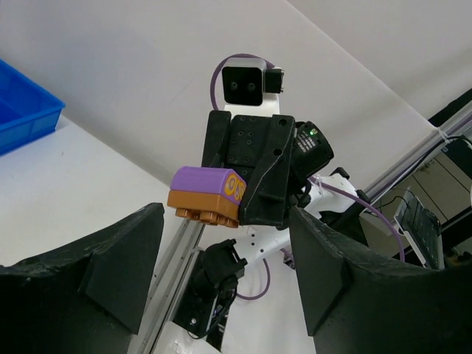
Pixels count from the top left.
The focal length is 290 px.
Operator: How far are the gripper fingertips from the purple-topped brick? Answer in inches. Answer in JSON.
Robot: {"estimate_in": 0.9}
